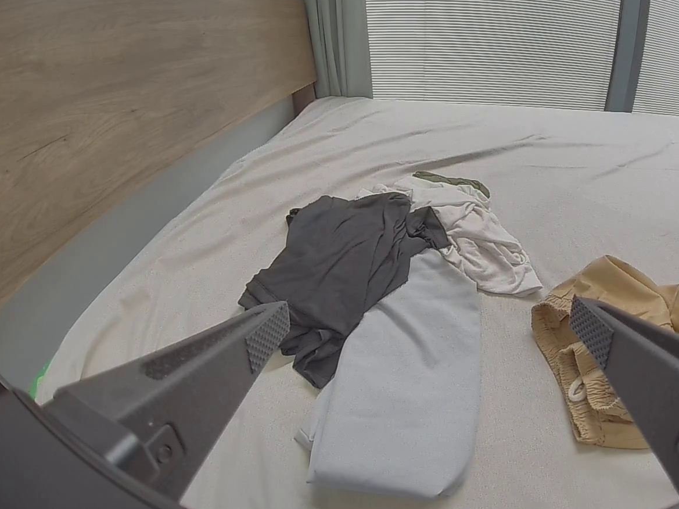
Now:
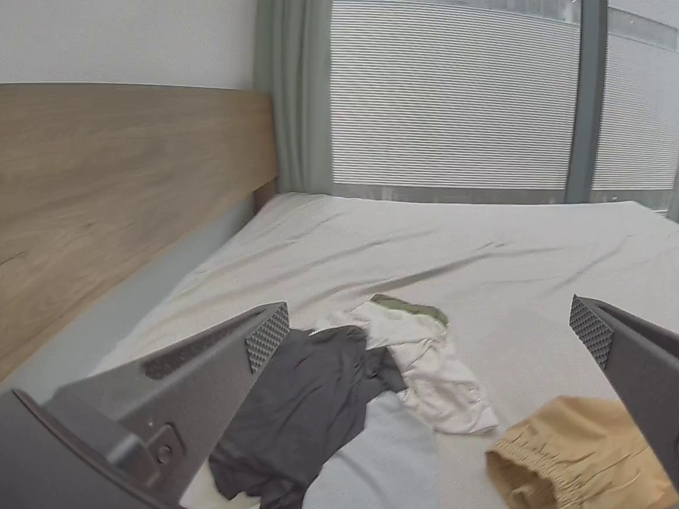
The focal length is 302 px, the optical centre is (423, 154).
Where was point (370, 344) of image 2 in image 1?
[413, 207]
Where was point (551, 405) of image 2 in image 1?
[599, 262]
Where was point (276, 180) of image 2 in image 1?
[315, 84]
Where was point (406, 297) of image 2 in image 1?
[447, 174]
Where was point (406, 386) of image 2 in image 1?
[449, 243]
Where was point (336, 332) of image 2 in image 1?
[378, 197]
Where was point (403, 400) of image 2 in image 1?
[446, 255]
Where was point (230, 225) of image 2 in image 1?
[272, 124]
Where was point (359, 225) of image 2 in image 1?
[399, 121]
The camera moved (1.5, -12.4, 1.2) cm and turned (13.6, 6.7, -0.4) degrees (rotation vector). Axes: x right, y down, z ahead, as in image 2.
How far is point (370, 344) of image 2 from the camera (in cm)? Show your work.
Same point in image 1: (413, 207)
Lens distortion: too large to triangulate
Depth: about 48.4 cm
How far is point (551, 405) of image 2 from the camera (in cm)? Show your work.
Same point in image 1: (599, 262)
Lens distortion: too large to triangulate
Depth: about 32.7 cm
